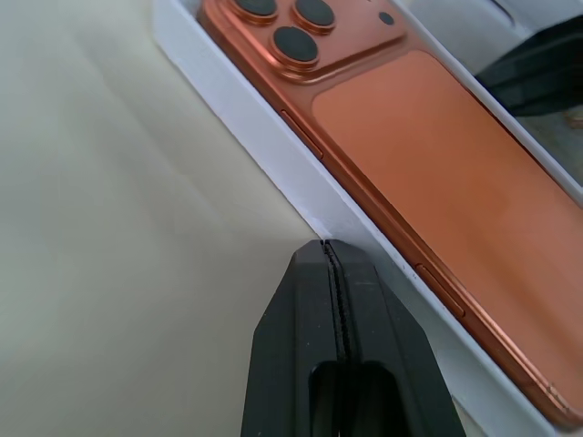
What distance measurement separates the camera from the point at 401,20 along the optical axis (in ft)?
0.430

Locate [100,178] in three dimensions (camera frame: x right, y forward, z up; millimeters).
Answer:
(-50, 93, 11)

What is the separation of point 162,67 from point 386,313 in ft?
0.331

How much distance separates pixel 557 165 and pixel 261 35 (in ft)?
0.367

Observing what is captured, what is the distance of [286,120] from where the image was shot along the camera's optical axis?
0.323ft

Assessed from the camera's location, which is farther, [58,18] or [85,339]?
[58,18]

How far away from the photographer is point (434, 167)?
100 mm

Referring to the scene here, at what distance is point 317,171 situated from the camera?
94mm

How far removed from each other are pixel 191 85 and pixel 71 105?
35mm

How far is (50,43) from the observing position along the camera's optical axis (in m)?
0.105

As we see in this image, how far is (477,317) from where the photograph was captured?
81 mm

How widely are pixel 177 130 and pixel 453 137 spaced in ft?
0.274

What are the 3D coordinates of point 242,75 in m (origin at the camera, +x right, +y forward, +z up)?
(-0.014, 0.102, 0.041)

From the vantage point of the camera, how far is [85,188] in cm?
9.1

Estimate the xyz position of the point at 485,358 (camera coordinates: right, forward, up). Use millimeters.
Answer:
(44, 80, -31)

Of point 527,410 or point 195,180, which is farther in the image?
point 195,180

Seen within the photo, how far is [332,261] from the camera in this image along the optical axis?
83 mm

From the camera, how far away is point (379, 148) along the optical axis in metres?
0.097

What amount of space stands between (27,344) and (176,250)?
36mm

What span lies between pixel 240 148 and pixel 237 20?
0.119ft
